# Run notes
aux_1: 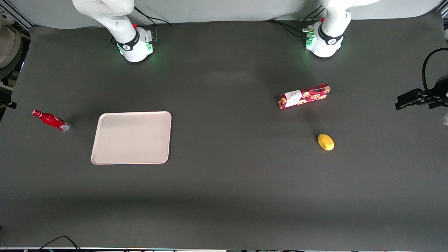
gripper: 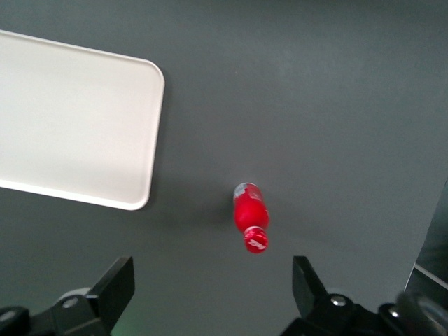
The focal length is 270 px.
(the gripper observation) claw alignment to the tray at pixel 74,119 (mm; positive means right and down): (-259, -98)
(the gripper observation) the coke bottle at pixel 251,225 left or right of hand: right
